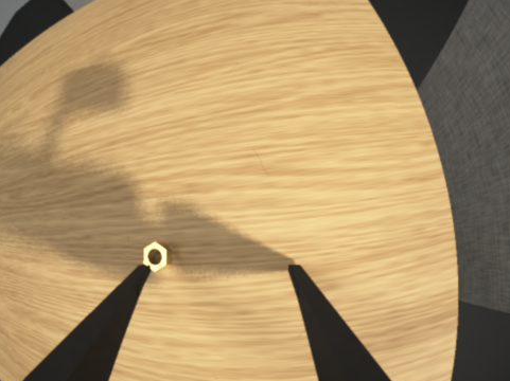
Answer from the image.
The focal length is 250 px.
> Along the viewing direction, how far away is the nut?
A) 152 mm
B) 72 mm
A) 152 mm
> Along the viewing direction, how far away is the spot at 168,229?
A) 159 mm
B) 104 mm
A) 159 mm
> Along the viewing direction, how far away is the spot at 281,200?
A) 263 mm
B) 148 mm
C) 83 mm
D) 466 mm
B) 148 mm
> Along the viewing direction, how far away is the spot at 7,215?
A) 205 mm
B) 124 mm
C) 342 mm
A) 205 mm
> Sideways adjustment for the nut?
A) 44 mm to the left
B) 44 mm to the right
A) 44 mm to the left
